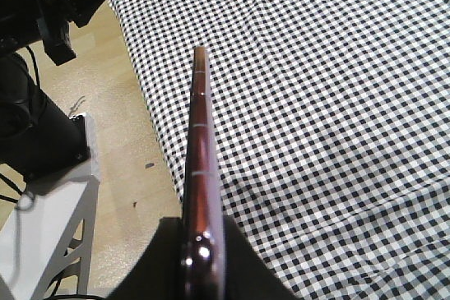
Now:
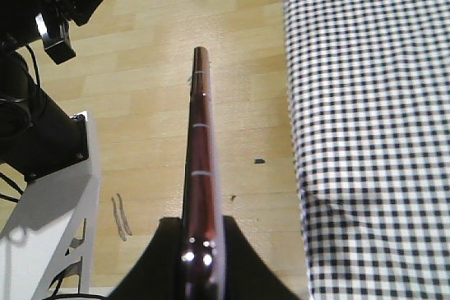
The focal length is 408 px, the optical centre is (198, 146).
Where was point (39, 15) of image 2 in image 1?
moved
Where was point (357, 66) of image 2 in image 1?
[184, 51]
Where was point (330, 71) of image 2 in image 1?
[164, 60]
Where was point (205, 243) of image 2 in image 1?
moved
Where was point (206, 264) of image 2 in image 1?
moved
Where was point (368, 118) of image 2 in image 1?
hidden
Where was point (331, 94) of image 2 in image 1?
[170, 77]
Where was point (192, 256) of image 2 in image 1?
moved
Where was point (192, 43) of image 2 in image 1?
[63, 84]
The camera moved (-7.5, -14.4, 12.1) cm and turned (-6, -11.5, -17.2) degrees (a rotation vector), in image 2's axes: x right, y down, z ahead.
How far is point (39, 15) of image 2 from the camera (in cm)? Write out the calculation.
Same point in image 1: it moved, so can't triangulate
Estimated depth ≈ 36.3 cm
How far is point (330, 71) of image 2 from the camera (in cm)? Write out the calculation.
Same point in image 1: (164, 60)
Lens distortion: small
With the camera's turn undone = (164, 60) rotated by (6, 11.5, 17.2) degrees = (280, 20)
Parallax in y = 20 − 71 = -51 px
Pixels from centre = 20 − 146 = -126 px
Depth = (focal length × move down − pixels from centre × move ahead) ÷ parallax = (408 × (-14.4) − (-126) × 12.1) ÷ (-51) = (-5875.2 − (-1524.6)) ÷ (-51) = -4350.6 ÷ (-51) = 85.3 cm
